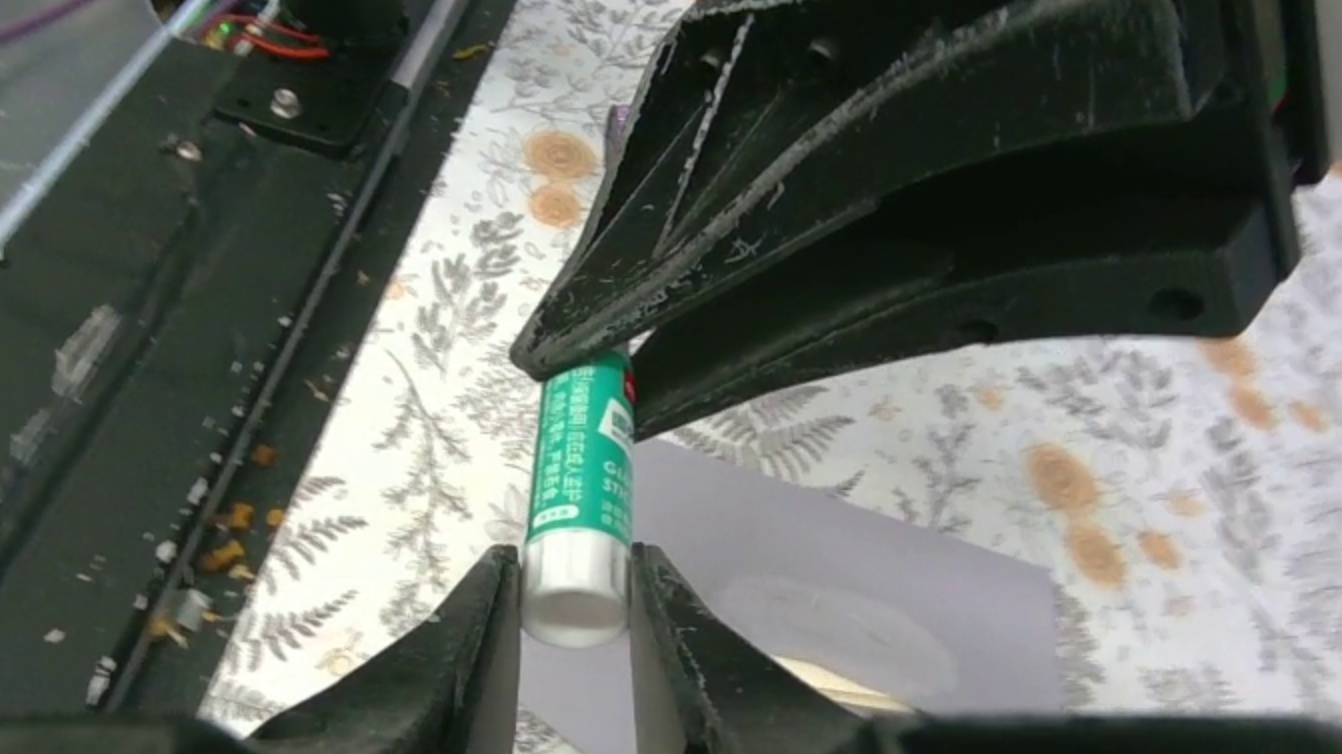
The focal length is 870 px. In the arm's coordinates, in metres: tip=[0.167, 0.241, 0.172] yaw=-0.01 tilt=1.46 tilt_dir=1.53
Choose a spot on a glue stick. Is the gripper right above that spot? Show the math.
Glue stick: pixel (585, 431)
Going straight down, the gripper lands at: (573, 565)
Offset right in the picture ≈ 0.002 m
Offset up in the picture ≈ 0.026 m
Picture right, in the arm's axes = (cos(yaw), sin(yaw)) = (cos(-0.01), sin(-0.01)) = (1.000, -0.010)
Picture up, in the arm's axes = (-sin(yaw), cos(yaw)) = (0.010, 1.000)
Move = offset right × picture right + offset up × picture up = 0.002 × (1.000, -0.010) + 0.026 × (0.010, 1.000) = (0.002, 0.026) m
Target = tip + move = (0.167, 0.241) + (0.002, 0.026) = (0.169, 0.267) m
Distance to move = √(0.002² + 0.026²) = 0.026 m
Lined up (within 0.02 m)? 0.026 ≥ 0.02, so no
